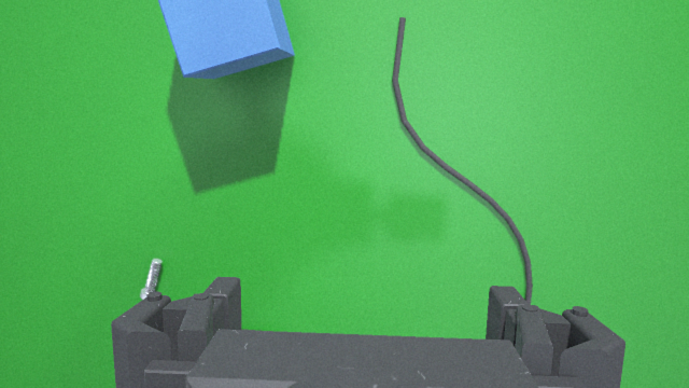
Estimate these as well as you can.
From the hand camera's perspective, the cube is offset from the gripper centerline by 10.5 centimetres up.
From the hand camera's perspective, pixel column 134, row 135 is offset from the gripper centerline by 5.6 centimetres up.
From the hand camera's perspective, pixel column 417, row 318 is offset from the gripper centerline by 5.9 centimetres down.
